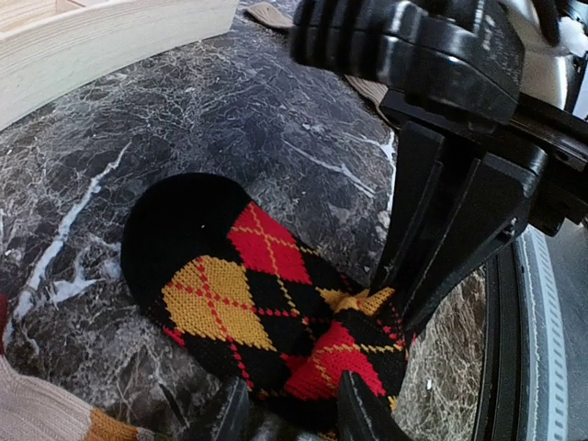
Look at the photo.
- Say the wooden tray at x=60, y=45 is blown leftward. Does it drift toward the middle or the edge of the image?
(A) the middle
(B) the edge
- B
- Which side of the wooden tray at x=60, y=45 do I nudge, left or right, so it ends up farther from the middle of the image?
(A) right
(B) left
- A
